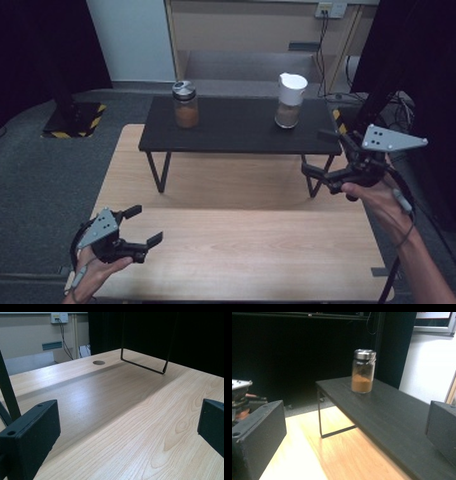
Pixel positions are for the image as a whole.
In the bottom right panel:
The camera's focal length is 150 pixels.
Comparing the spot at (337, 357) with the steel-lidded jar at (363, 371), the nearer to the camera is the steel-lidded jar at (363, 371).
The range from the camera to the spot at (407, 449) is 22.2cm.
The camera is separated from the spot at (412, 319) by 146.8cm.
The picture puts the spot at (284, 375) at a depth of 101.6cm.
